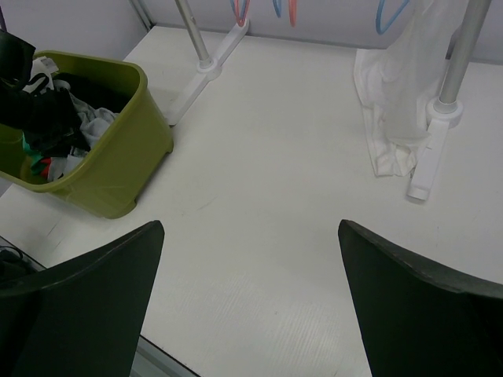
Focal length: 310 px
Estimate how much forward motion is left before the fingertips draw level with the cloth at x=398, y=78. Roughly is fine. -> 30 cm
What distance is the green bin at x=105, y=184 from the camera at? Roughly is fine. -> 51 cm
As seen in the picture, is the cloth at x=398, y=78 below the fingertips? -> no
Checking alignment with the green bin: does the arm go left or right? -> left
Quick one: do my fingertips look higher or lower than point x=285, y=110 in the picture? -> lower
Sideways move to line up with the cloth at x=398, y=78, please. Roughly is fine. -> 20 cm to the right
